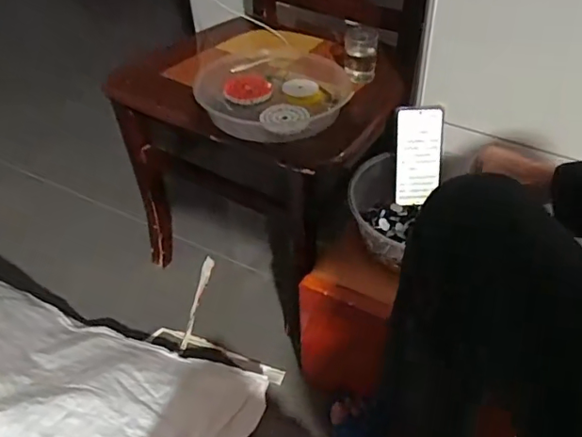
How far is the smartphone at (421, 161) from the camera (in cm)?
85.5
